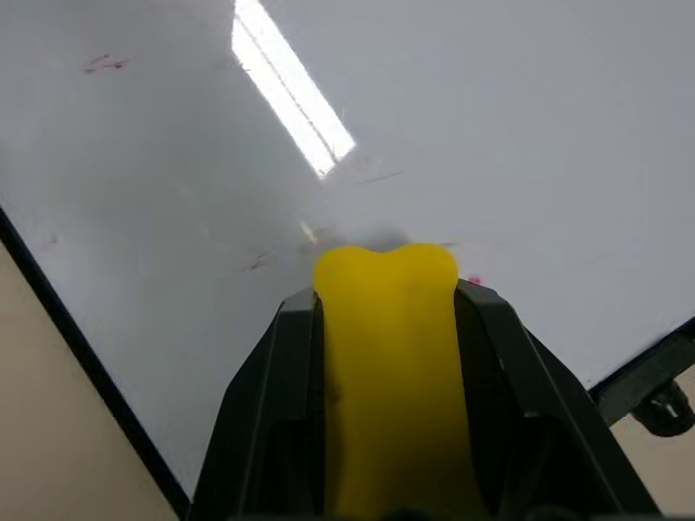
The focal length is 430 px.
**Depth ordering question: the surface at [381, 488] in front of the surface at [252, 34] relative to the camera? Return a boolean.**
true

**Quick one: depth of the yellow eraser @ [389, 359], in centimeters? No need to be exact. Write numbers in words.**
eight centimetres

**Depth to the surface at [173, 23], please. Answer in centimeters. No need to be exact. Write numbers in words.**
eleven centimetres

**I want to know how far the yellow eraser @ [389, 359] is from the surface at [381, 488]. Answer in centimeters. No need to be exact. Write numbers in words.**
two centimetres

